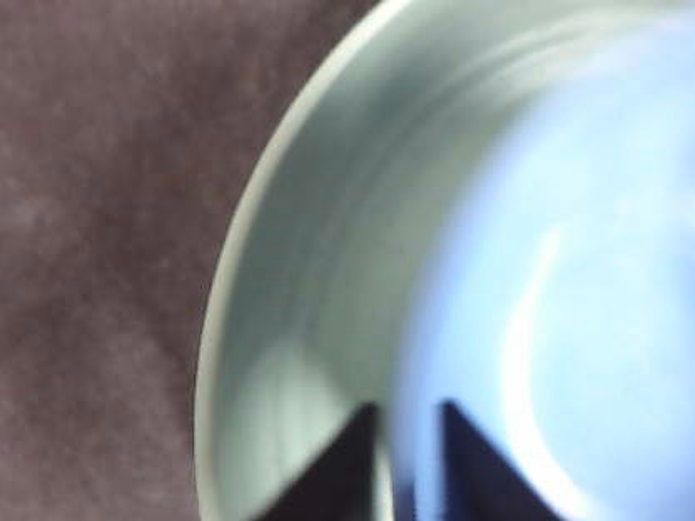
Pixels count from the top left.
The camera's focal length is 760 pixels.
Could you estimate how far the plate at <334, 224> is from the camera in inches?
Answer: Roughly 6.0 inches from the viewpoint.
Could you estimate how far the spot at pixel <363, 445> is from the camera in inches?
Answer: Roughly 4.2 inches from the viewpoint.
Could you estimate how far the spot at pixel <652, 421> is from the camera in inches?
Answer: Roughly 5.8 inches from the viewpoint.
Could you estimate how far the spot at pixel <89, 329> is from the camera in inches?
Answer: Roughly 5.8 inches from the viewpoint.
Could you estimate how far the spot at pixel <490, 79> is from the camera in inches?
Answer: Roughly 6.1 inches from the viewpoint.
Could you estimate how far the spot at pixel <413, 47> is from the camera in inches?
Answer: Roughly 5.5 inches from the viewpoint.
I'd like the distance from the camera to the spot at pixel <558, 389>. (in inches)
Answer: Depth: 5.8 inches.
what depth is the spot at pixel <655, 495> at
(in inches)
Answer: Its depth is about 5.8 inches.
